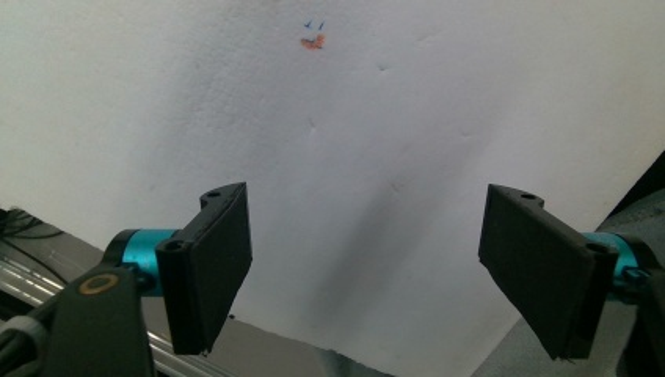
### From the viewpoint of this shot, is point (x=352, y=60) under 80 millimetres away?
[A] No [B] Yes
[A]

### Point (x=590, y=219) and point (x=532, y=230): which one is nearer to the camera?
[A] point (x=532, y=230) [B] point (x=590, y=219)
[A]

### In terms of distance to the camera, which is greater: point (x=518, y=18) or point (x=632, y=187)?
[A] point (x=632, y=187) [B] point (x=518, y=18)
[A]

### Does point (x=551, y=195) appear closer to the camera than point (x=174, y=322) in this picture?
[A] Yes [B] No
[B]

